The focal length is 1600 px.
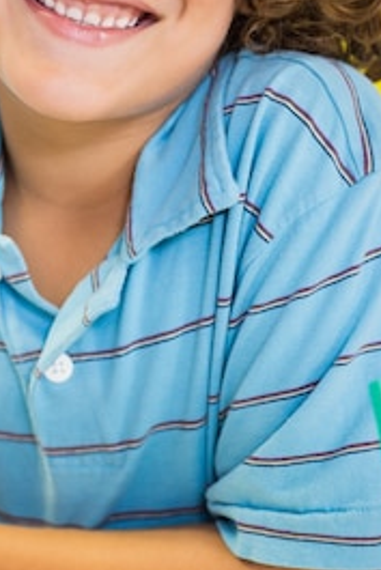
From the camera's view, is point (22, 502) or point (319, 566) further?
point (22, 502)

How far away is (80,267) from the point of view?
2.79 ft

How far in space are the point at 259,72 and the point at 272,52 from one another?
5cm

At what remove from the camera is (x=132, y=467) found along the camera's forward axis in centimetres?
84

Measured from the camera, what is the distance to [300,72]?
32.5 inches

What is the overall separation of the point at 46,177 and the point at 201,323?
0.13m

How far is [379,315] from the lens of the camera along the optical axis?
0.75 metres

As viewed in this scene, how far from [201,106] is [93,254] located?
98mm

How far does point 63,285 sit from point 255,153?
13 cm

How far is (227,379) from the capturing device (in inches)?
31.7

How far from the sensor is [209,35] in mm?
813

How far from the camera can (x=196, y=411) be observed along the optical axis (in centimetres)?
82

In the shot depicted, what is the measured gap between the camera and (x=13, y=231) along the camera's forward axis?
873mm

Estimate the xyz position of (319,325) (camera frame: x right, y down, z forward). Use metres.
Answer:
(0.06, 0.02, 0.76)

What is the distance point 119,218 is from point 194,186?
66mm

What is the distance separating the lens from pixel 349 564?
74 centimetres

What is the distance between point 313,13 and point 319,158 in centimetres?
16

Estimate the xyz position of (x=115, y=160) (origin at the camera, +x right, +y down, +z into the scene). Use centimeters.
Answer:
(-4, -7, 86)

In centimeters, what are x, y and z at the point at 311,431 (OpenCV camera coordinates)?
(6, 7, 74)
